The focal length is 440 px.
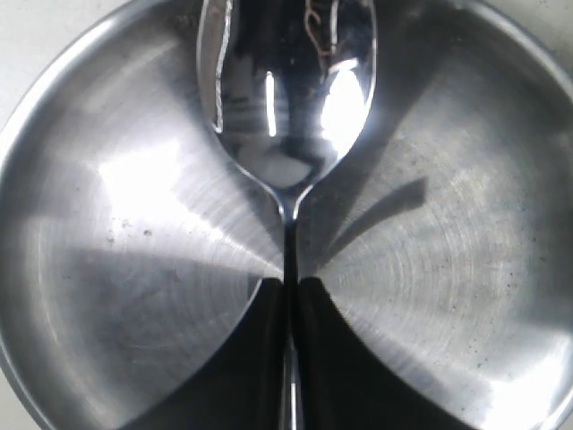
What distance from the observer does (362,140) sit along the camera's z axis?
5.33 inches

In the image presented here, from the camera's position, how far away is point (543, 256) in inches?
5.60

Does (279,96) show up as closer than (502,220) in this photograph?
Yes

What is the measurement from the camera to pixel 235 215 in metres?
0.144

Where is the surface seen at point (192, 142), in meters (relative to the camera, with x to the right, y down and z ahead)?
(-0.028, -0.016, 0.135)

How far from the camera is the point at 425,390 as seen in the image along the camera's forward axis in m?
0.163

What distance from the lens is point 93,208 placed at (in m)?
0.140

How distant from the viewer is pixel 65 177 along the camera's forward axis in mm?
133

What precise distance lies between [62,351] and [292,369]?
0.089 metres

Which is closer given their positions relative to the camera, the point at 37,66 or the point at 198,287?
the point at 37,66

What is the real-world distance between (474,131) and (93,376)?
15.1 centimetres

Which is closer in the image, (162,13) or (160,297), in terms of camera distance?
(162,13)

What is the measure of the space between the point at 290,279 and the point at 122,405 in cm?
9.5

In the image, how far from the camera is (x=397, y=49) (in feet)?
0.407

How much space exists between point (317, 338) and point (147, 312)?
0.089m

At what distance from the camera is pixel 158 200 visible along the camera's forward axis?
0.141m

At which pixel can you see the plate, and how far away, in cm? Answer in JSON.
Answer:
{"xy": [466, 269], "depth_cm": 14.8}

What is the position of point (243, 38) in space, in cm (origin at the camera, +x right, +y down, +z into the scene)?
(-0.9, -3.5, 9.9)

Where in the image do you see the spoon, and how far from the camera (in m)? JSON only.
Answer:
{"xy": [286, 99], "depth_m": 0.103}
